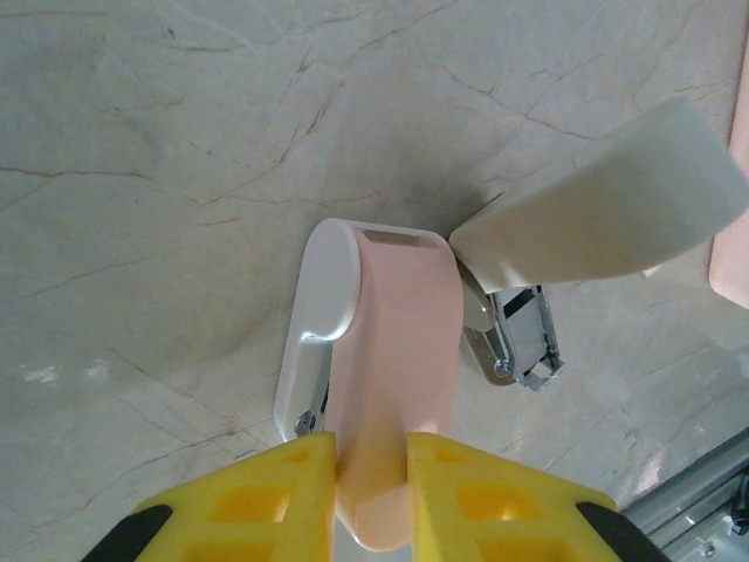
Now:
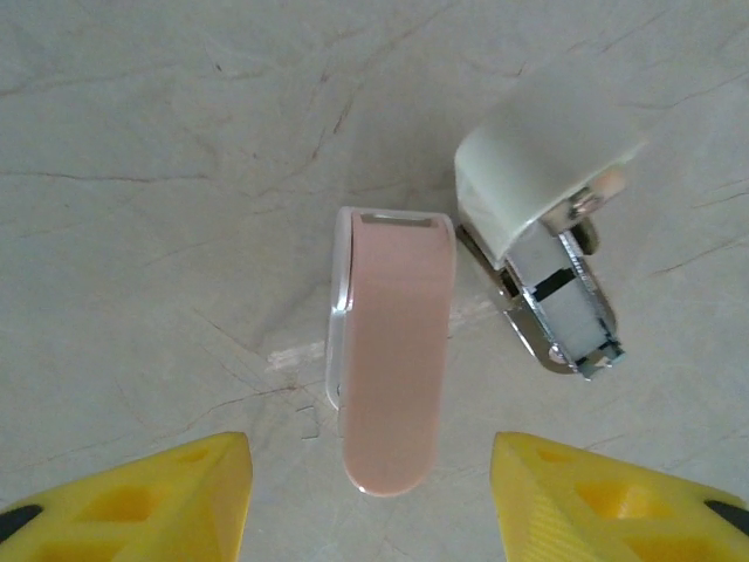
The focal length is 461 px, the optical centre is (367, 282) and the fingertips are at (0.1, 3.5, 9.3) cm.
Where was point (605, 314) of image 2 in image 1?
[550, 329]
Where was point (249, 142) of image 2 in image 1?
[204, 135]
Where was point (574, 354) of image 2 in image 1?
[522, 366]
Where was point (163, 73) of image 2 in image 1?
[86, 24]
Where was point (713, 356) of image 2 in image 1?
[599, 357]
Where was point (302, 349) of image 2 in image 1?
[247, 387]
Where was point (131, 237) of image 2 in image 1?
[22, 253]
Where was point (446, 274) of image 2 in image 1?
[457, 300]
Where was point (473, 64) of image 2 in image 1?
[452, 76]
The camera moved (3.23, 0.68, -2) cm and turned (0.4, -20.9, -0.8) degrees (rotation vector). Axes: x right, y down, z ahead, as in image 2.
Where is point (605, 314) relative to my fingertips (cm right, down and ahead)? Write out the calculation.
Same point in image 1: (550, 329)
Lens distortion: small
Corrected for the turn = (550, 329) rotated by (-0.4, 20.9, 0.8) degrees = (789, 350)
Shift in x = 789 - 605 = 184 px
Pixels from centre = 789 - 367 = 422 px
Depth = (focal length * move right - pixels from centre * move ahead) / shift = (461 * 3.23 - 422 * (-2)) / 184 = (1489.03 - (-844)) / 184 = 2333.03 / 184 = 12.7 cm
Right of the camera = (x - centre x) * depth / focal length = (605 - 367) * 12.7 / 461 = 6.6 cm
Down from the camera = (y - centre y) * depth / focal length = (314 - 282) * 12.7 / 461 = 0.9 cm
From the fingertips = (right, down, depth) - fingertips = (6.6, 0.9, 12.7) - (0.1, 3.5, 9.3) = (6.5, -2.6, 3.4) cm
Would closing now pinch that exact spot? no
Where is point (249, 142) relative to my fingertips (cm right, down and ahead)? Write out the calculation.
Same point in image 1: (204, 135)
Lens distortion: small
Corrected for the turn = (204, 135) rotated by (-0.4, 20.9, 0.8) degrees = (381, 146)
Shift in x = 381 - 249 = 132 px
Pixels from centre = 381 - 367 = 14 px
Depth = (focal length * move right - pixels from centre * move ahead) / shift = (461 * 3.23 - 14 * (-2)) / 132 = (1489.03 - (-28)) / 132 = 1517.03 / 132 = 11.5 cm
Right of the camera = (x - centre x) * depth / focal length = (249 - 367) * 11.5 / 461 = -2.9 cm
Down from the camera = (y - centre y) * depth / focal length = (142 - 282) * 11.5 / 461 = -3.5 cm
From the fingertips = (right, down, depth) - fingertips = (-2.9, -3.5, 11.5) - (0.1, 3.5, 9.3) = (-3.0, -7.0, 2.2) cm
Would closing now pinch that exact spot? no
